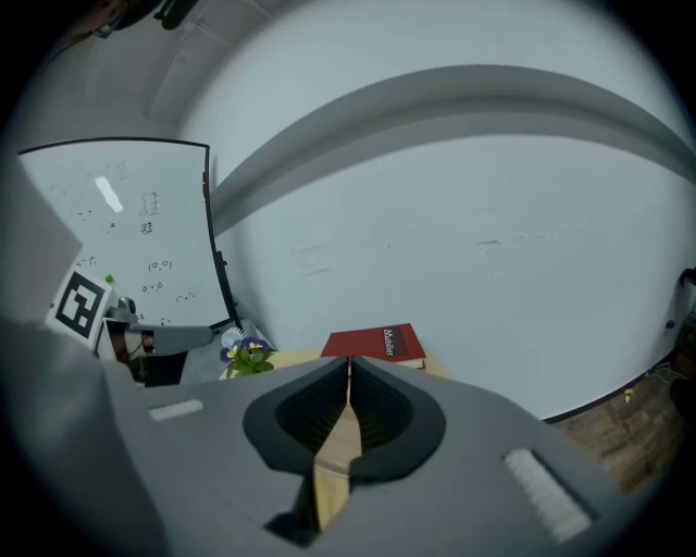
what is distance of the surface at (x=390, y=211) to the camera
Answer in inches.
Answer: 19.5 in
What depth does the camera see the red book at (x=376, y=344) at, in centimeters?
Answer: 38.9 cm
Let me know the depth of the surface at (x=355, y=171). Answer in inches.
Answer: 20.1 in
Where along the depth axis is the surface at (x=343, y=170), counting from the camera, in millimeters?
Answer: 524 mm
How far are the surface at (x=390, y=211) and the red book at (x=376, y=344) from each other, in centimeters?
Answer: 39.4 cm
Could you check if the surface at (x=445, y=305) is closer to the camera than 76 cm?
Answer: Yes
